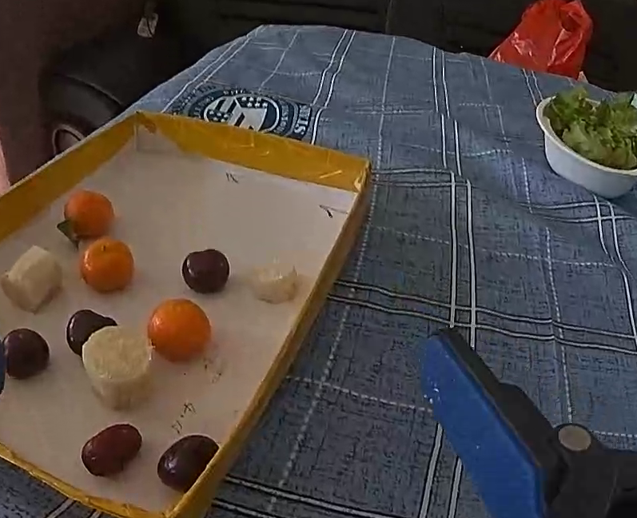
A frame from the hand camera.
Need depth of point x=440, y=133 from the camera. 51.7 cm.
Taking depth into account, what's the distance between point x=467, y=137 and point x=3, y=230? 45.1 cm.
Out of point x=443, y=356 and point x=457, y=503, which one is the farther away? Point x=457, y=503.
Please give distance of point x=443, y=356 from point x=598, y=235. 38.2 cm.
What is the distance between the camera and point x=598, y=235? 40.6 cm.
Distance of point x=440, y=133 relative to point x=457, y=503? 39.6 cm.
